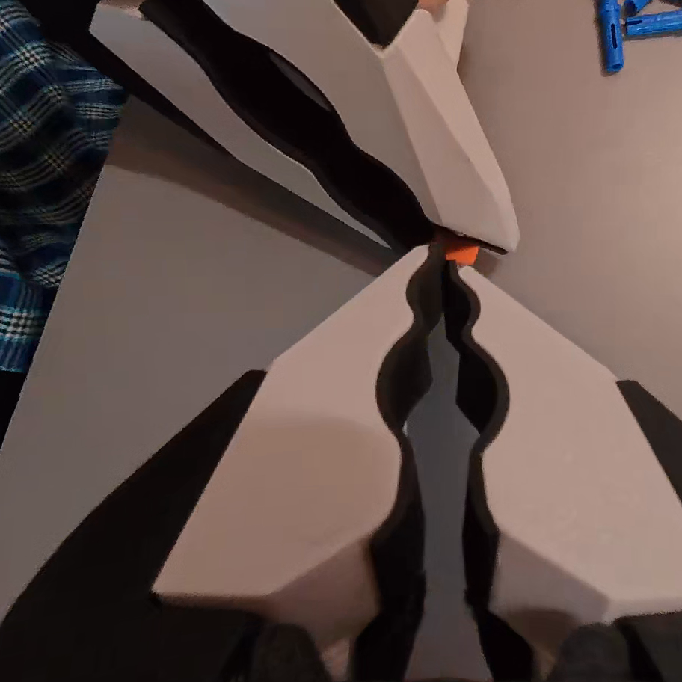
How far does the surface at (x=477, y=457) sit from the surface at (x=251, y=582)?
1. 6.2 centimetres 2. 3.1 centimetres 3. 1.6 centimetres
Answer:
2.
depth of the surface at (x=126, y=401) relative to the surface at (x=251, y=582), how much more
1. 13.2 centimetres 2. 83.0 centimetres 3. 24.4 centimetres 4. 45.0 centimetres
Answer:
1.
Looking at this photo, is the surface at (x=428, y=671) or the surface at (x=43, y=90) farther from where the picture was taken?
1. the surface at (x=428, y=671) 2. the surface at (x=43, y=90)
Answer:
2.
How far is the surface at (x=477, y=457) from me, looking through this camera?
1. 15.9 centimetres 2. 32.0 centimetres 3. 7.9 centimetres
Answer:
3.
Any idea how far the surface at (x=312, y=137) is from the surface at (x=43, y=90)?
1. 2.3 centimetres 2. 19.1 centimetres 3. 9.4 centimetres 4. 4.6 centimetres
Answer:
2.
Between the surface at (x=227, y=517) and the surface at (x=312, y=137), what's closest to the camera?
1. the surface at (x=312, y=137) 2. the surface at (x=227, y=517)
Answer:
2.
